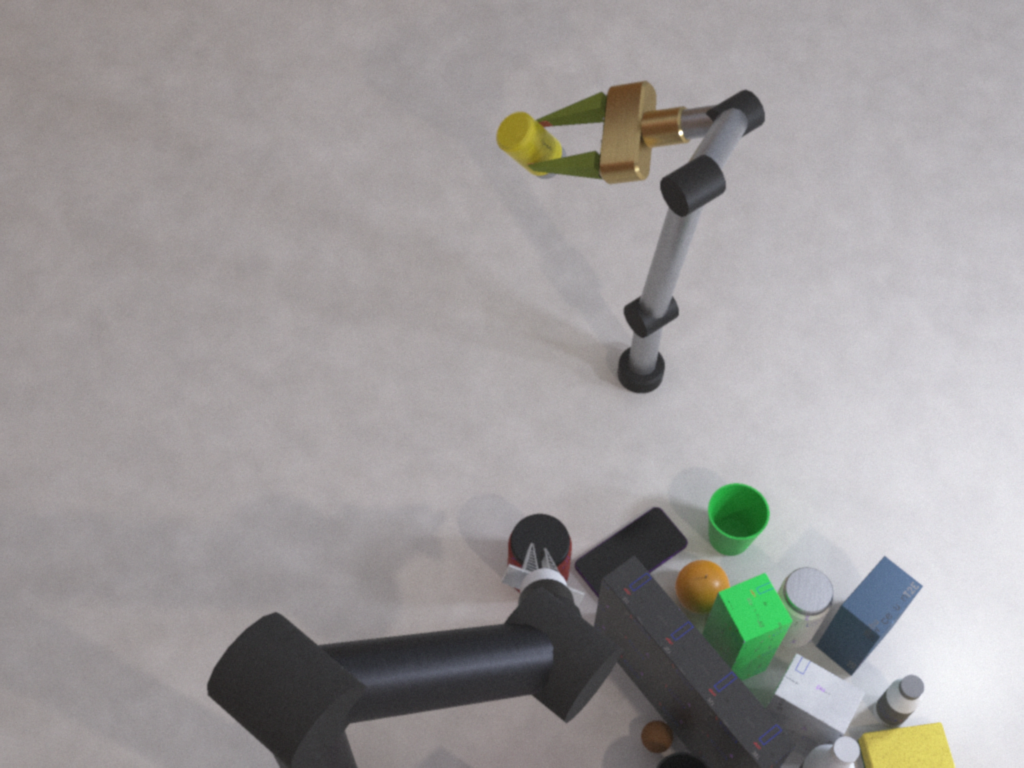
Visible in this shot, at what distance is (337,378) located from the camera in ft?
6.923

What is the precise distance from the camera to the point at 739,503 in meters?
1.960

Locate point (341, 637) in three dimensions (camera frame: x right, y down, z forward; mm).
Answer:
(-238, 354, 1907)

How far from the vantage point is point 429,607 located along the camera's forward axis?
1929mm

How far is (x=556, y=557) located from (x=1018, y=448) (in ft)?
2.451

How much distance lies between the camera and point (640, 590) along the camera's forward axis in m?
1.723

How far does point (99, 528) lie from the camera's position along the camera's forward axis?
1985 mm

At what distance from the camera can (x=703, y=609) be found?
6.181ft

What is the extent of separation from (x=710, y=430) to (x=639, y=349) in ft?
0.571

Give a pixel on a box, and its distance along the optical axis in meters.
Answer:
(747, 625), 1.706 meters

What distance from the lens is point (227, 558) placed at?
1.963 metres

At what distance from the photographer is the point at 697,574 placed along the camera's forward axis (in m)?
1.883

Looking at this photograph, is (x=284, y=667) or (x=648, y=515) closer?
(x=284, y=667)

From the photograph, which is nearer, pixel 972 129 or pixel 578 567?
pixel 578 567

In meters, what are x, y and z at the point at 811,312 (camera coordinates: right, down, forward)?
(0.477, -0.114, 2.174)

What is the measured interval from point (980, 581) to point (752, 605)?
436 mm

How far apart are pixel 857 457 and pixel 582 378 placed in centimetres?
43.1
